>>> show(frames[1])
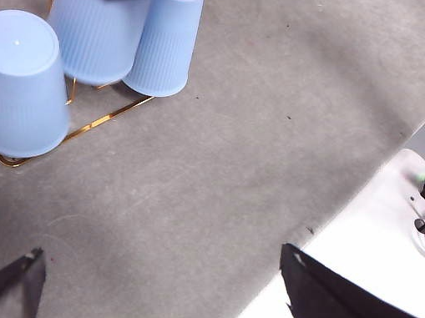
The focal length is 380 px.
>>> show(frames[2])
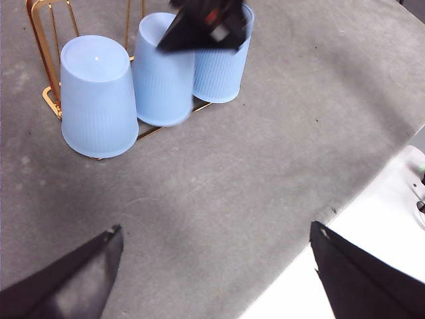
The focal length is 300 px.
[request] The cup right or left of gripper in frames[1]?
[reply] Left.
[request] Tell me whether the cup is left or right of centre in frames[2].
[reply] Left.
